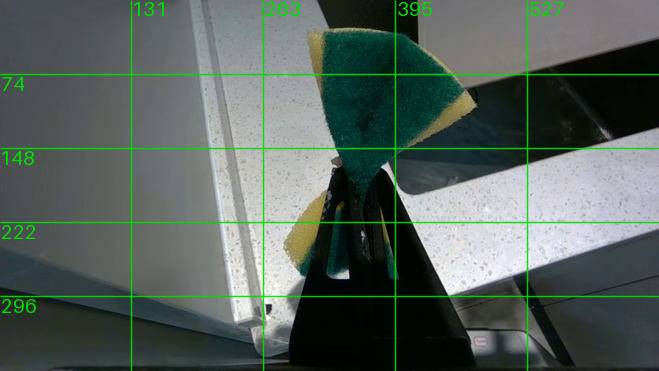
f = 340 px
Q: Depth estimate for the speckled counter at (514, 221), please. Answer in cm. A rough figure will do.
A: ~32 centimeters
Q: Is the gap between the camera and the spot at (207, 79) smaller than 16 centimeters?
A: no
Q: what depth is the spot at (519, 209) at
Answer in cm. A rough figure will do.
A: ~32 centimeters
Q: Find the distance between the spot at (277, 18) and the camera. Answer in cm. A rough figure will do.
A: ~48 centimeters
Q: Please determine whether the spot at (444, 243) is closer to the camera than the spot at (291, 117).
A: yes
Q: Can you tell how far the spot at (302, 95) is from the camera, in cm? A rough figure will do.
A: ~40 centimeters
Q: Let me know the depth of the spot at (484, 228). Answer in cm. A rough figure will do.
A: ~31 centimeters
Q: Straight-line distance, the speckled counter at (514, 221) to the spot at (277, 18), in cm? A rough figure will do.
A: ~40 centimeters
